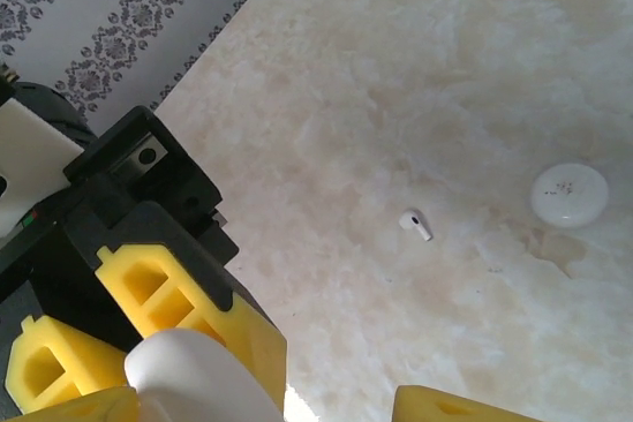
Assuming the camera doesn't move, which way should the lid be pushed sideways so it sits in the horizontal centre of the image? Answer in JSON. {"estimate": "right"}
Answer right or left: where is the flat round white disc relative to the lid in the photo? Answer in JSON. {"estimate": "right"}
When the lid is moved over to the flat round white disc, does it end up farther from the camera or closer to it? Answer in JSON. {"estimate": "farther"}
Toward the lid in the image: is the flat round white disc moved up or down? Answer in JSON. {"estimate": "down"}
